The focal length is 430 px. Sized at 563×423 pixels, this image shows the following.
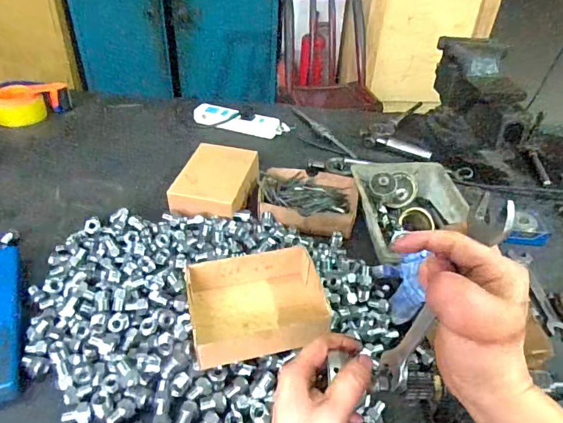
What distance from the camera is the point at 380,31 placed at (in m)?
2.09

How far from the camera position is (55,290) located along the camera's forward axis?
0.59 meters

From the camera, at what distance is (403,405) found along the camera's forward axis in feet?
1.61

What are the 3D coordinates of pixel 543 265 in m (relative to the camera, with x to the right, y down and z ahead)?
(0.434, 0.089, 0.716)

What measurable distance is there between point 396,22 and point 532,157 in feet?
4.33

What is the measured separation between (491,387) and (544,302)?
18.87 inches

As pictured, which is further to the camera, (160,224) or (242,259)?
(160,224)

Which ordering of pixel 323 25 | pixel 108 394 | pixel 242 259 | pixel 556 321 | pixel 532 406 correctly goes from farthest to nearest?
pixel 323 25
pixel 556 321
pixel 242 259
pixel 108 394
pixel 532 406

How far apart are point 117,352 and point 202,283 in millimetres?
129

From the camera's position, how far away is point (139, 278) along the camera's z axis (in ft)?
1.98

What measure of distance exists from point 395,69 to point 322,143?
1412 mm

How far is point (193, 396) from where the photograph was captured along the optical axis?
490mm

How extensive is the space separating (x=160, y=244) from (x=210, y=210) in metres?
0.10

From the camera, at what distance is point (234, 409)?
0.48 m

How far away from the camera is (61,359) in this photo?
0.51 m

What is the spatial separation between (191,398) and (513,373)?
0.35 m

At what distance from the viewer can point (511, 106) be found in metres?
0.89

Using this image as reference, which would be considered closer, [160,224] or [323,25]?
[160,224]

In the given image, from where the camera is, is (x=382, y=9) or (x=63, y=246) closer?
(x=63, y=246)

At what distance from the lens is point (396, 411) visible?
48.7 centimetres

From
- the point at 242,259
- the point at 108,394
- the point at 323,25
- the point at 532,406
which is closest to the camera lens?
the point at 532,406

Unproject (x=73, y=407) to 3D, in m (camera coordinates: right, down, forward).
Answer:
(-0.226, 0.212, 0.470)

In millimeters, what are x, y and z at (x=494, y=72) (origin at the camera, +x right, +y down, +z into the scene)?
(501, -326, 1015)
